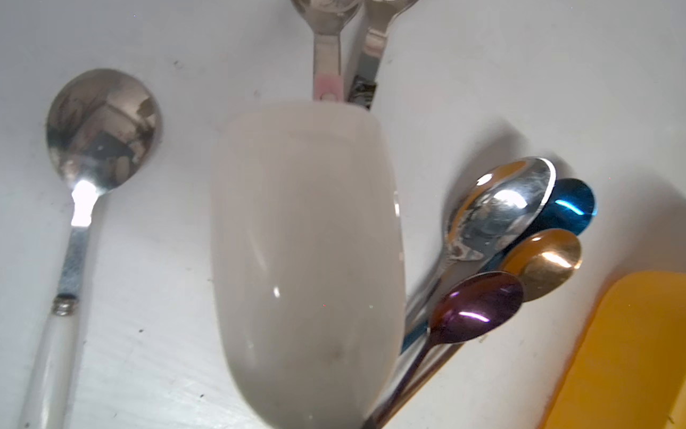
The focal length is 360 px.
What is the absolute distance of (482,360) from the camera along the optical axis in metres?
0.22

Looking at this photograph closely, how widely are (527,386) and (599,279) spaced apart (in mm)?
86

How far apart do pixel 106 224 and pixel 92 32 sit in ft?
0.25

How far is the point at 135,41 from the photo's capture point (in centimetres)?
15.2

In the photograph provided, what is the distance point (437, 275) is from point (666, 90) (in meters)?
0.22

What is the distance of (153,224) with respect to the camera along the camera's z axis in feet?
0.52

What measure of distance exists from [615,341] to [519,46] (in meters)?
0.18

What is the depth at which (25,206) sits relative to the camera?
141mm

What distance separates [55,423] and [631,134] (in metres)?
0.36

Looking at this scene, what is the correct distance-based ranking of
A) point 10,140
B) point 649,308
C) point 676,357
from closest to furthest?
1. point 10,140
2. point 676,357
3. point 649,308

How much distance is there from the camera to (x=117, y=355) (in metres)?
0.15

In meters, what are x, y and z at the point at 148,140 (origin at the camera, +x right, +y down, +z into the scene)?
(-0.084, -0.030, 0.151)

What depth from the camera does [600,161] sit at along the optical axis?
0.25 m

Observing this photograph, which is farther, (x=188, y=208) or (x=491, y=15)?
(x=491, y=15)

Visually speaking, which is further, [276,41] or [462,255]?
[462,255]

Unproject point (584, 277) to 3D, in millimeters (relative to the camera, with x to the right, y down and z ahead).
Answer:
(163, 40, 249)

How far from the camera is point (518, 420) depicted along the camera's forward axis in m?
0.24

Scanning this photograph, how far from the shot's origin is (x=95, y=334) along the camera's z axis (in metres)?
0.15

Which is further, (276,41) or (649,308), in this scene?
(649,308)

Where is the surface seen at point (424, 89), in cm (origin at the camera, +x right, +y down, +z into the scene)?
(4.4, -6.4, 20.1)

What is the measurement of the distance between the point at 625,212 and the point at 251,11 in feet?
0.89

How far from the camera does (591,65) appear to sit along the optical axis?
0.24 metres

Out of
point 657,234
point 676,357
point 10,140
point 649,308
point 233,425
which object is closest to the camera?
point 10,140
